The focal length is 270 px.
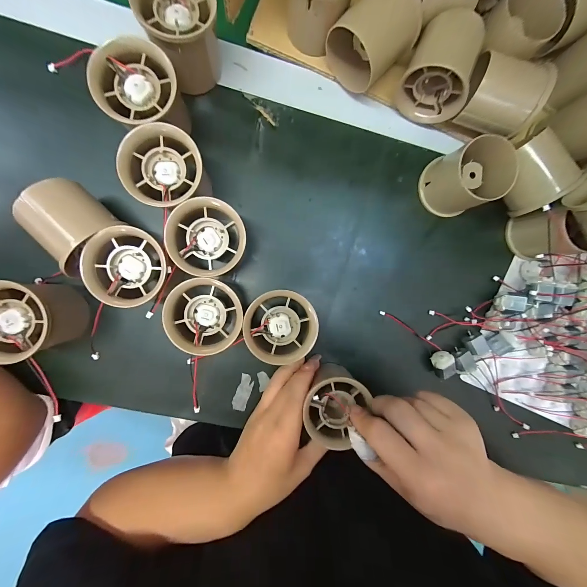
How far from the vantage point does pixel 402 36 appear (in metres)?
0.20

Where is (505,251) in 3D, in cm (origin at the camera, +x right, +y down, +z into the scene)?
(21.4, -4.3, 27.1)

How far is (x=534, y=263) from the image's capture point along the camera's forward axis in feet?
0.84

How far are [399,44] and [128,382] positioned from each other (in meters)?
0.38

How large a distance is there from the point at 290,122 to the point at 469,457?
28.3cm

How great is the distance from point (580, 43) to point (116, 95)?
1.245 ft

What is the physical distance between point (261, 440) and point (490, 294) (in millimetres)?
257

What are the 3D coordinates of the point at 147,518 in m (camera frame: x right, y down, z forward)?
(-0.115, 0.178, 0.212)

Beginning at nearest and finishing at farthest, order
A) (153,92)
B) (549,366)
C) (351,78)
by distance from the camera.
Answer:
(153,92), (351,78), (549,366)

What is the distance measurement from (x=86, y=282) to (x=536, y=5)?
0.40 metres

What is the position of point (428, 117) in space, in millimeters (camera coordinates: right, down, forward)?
(118, -154, 234)

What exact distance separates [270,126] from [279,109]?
0.65 inches

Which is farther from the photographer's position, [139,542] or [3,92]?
[3,92]

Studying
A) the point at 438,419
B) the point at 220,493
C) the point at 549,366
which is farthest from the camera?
the point at 549,366

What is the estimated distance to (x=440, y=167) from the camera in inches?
9.46

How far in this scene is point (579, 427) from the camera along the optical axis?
0.900 feet

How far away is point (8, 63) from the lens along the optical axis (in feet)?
0.92

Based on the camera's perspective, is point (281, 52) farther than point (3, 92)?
No

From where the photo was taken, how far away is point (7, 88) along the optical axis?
29.3 centimetres

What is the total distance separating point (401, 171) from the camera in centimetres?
25.3

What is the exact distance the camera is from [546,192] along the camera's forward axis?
218mm

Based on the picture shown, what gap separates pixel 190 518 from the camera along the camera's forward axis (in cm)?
20.7

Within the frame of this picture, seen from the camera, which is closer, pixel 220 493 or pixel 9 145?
pixel 220 493
